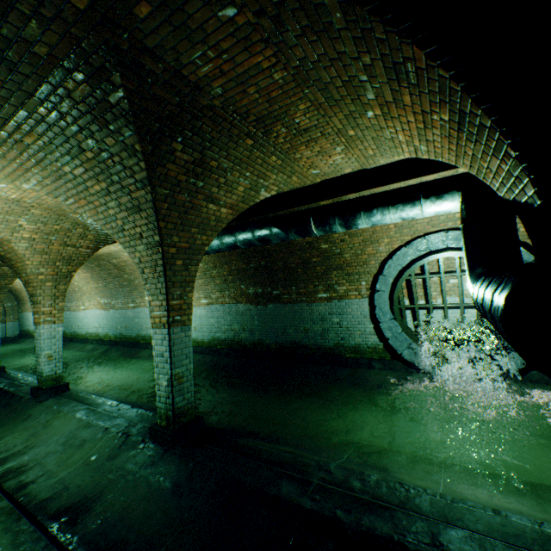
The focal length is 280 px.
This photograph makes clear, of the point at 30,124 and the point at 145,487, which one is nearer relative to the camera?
the point at 30,124

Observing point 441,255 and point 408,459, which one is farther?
point 441,255

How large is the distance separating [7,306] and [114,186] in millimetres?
25476

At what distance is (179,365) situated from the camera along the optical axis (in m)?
4.49

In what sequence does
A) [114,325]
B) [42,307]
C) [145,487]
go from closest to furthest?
1. [145,487]
2. [42,307]
3. [114,325]

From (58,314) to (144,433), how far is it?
464 cm

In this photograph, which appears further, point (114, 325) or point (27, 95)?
point (114, 325)

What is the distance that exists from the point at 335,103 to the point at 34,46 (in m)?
2.67

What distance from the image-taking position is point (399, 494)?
2988 mm

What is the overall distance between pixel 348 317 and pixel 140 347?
398 inches

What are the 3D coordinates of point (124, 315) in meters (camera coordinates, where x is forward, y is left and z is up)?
(13.91, 7.63, -2.02)

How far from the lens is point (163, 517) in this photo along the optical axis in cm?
325

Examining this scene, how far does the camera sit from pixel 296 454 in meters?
3.85

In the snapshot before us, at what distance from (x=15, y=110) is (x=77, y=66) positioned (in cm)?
96

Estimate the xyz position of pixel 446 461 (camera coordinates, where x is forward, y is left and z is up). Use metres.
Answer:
(4.00, -2.48, -2.71)

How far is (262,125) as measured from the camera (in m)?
3.46

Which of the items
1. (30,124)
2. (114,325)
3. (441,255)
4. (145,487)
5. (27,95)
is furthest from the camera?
(114,325)

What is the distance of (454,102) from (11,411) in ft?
33.0

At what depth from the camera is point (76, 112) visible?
285cm

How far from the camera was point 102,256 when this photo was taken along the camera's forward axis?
1220 cm

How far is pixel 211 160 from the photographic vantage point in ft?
12.4

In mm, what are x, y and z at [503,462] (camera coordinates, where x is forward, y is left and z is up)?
(4078, -3371, -2772)

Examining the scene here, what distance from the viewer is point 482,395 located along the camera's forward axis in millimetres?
5805
